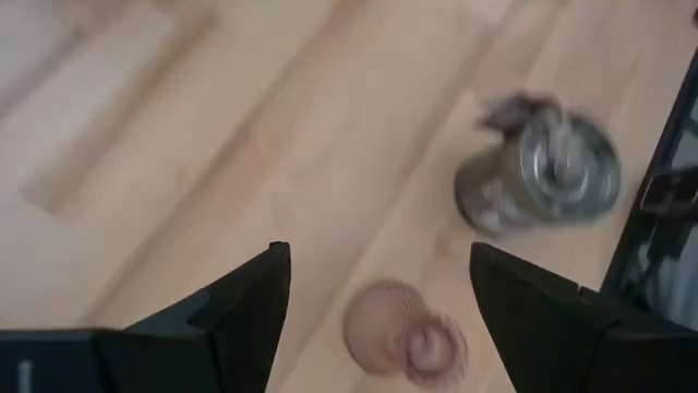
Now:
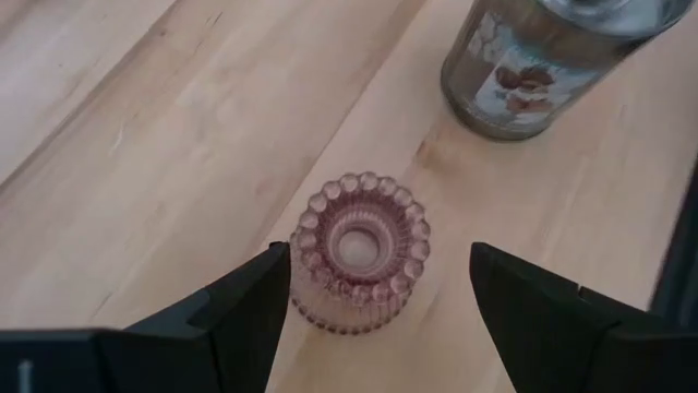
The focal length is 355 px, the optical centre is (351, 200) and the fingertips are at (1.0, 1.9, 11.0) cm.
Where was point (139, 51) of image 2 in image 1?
[227, 150]
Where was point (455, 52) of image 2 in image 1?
[468, 182]
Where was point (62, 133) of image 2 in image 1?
[173, 219]
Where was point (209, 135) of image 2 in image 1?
[285, 223]
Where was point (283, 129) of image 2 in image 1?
[340, 223]
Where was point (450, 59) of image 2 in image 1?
[464, 182]
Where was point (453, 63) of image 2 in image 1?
[466, 188]
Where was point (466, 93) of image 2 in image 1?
[474, 210]
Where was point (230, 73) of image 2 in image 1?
[299, 173]
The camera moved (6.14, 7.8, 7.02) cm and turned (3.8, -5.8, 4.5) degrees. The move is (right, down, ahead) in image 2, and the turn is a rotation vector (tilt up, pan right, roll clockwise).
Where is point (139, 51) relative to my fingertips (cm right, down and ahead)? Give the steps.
Same point in image 1: (227, 150)
Lens distortion: small
Corrected for the turn = (227, 150) rotated by (-3.8, 5.8, -4.5) degrees = (264, 183)
Shift in y = 183 - 51 = 132 px
Pixels from centre = 183 - 200 = -17 px
Depth = (focal length * move down - pixels from centre * move ahead) / shift = (355 * 7.8 - (-17) * 7.02) / 132 = (2769 - (-119.34)) / 132 = 2888.34 / 132 = 21.9 cm
Right of the camera: about -13.3 cm
Down from the camera: about -9.3 cm
From the fingertips = (right, down, depth) - fingertips = (-13.3, -9.3, 21.9) - (1.0, 1.9, 11.0) = (-14.3, -11.2, 10.9) cm
Would closing now pinch that exact spot? no
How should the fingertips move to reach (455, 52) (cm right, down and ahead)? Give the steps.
Same point in image 1: (468, 182)
Lens distortion: small
Corrected for the turn = (468, 182) rotated by (-3.8, 5.8, -4.5) degrees = (508, 194)
Shift in y = 194 - 52 = 142 px
Pixels from centre = 194 - 200 = -6 px
Depth = (focal length * move down - pixels from centre * move ahead) / shift = (355 * 7.8 - (-6) * 7.02) / 142 = (2769 - (-42.12)) / 142 = 2811.12 / 142 = 19.8 cm
Right of the camera = (x - centre x) * depth / focal length = (455 - 351) * 19.8 / 355 = 5.8 cm
Down from the camera = (y - centre y) * depth / focal length = (52 - 200) * 19.8 / 355 = -8.3 cm
From the fingertips = (right, down, depth) - fingertips = (5.8, -8.3, 19.8) - (1.0, 1.9, 11.0) = (4.8, -10.2, 8.8) cm
Would closing now pinch that exact spot? no
